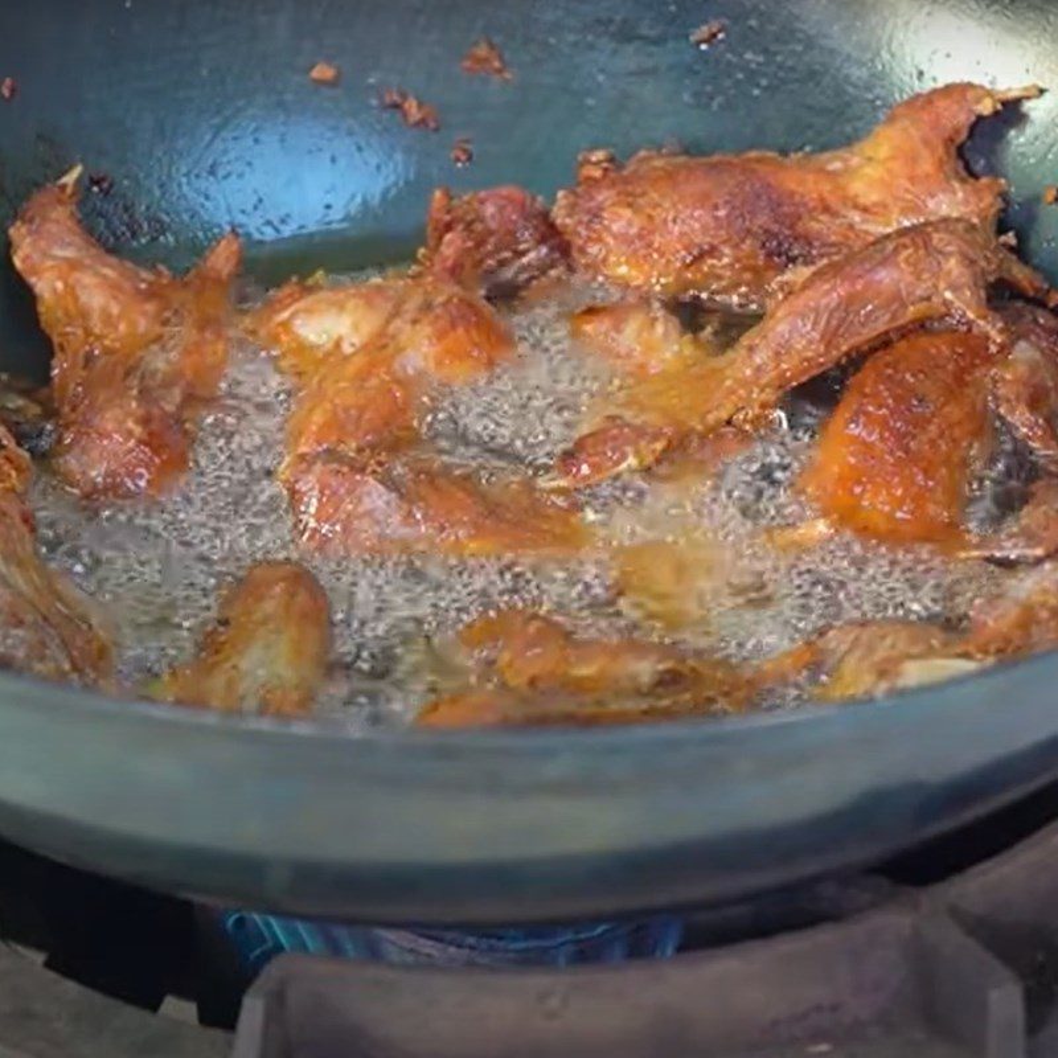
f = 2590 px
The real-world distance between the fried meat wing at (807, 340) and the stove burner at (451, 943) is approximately 18.7 centimetres.
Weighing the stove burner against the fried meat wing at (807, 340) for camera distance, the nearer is the stove burner.
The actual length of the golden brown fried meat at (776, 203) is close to 13.5 centimetres.
